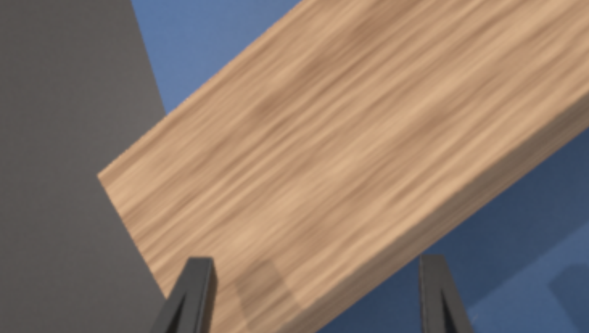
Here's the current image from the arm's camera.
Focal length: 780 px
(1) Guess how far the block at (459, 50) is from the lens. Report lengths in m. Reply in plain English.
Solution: Its depth is about 0.137 meters.
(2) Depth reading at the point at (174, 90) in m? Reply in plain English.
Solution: About 0.209 meters.
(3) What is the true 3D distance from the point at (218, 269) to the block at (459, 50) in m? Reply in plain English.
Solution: Close to 0.062 meters.
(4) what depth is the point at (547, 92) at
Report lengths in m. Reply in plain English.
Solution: Its depth is about 0.130 meters.
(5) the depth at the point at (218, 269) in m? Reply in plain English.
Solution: That's 0.155 meters.
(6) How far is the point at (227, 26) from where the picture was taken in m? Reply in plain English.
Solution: Depth: 0.203 meters.
